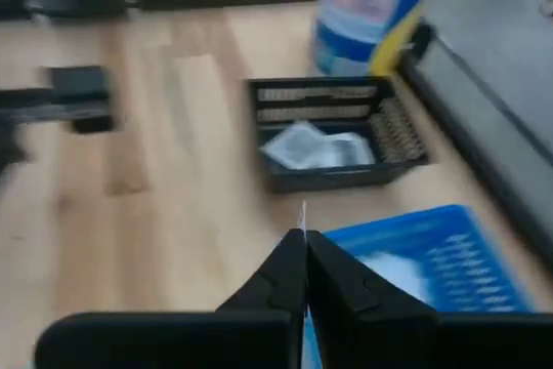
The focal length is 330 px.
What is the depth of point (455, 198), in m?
0.34
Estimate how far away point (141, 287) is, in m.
0.26
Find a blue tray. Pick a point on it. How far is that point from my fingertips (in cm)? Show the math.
Where the fingertips would meet: at (304, 241), depth ≈ 10.9 cm
Blue tray: at (434, 237), depth ≈ 28.2 cm
Ahead = object depth − fingertip depth = 28.2 − 10.9 = 17.3 cm
Right of the fingertips ≈ 12.8 cm
Down from the fingertips ≈ 2.6 cm
Distance = √(ahead² + right² + down²) = √(17.3² + 12.8² + 2.6²) = 21.7 cm
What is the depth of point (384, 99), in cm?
35.1
